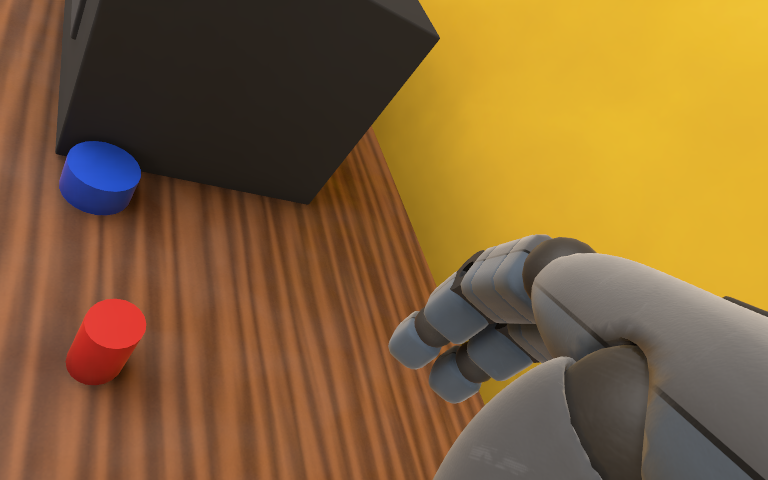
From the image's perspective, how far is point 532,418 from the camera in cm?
6.9

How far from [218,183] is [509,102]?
63.8 cm

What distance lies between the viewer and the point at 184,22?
34.9 cm

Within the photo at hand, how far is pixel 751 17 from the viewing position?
656 mm

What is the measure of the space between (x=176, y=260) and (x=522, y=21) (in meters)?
0.807

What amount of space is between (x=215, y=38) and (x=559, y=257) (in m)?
0.339

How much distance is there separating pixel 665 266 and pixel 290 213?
0.521 metres

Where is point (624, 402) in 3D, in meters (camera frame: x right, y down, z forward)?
(0.030, 0.020, 0.063)

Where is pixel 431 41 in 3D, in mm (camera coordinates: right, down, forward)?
(40, -168, 425)

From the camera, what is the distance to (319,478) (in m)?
0.377

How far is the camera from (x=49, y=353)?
0.319 meters

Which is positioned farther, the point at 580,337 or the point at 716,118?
the point at 716,118

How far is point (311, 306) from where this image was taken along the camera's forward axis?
0.473 metres

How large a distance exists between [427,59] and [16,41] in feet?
2.768

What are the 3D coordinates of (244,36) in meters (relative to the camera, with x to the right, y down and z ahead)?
(-0.103, -0.151, 0.371)

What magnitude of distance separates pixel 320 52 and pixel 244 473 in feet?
1.048

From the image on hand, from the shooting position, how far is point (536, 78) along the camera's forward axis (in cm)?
90.4

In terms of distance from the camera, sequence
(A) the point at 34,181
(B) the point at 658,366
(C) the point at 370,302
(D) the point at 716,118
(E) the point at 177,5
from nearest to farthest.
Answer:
1. (B) the point at 658,366
2. (E) the point at 177,5
3. (A) the point at 34,181
4. (C) the point at 370,302
5. (D) the point at 716,118

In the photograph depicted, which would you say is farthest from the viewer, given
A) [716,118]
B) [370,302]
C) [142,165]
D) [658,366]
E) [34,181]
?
[716,118]

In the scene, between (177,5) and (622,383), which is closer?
(622,383)

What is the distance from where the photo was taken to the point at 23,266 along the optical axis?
1.119 ft

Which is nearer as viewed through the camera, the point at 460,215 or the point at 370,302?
the point at 370,302

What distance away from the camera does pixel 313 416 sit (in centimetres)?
40.5
